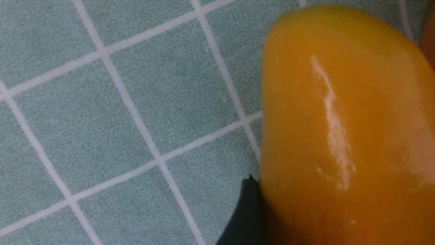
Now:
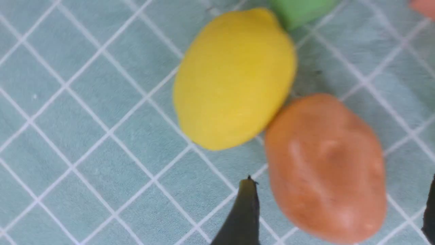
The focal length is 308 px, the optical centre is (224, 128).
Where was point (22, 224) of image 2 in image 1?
out of view
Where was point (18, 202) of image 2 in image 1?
out of view
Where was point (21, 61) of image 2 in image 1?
out of view
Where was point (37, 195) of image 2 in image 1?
out of view
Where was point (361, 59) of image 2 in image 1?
out of view
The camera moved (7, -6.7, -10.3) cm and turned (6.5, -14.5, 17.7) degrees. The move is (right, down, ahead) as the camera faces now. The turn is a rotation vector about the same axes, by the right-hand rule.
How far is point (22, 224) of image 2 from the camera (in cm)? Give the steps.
Same point in image 1: out of view, so can't triangulate
Depth by eye ≈ 24.4 cm
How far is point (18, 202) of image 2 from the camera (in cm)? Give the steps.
Same point in image 1: out of view, so can't triangulate
Depth by eye ≈ 24.3 cm
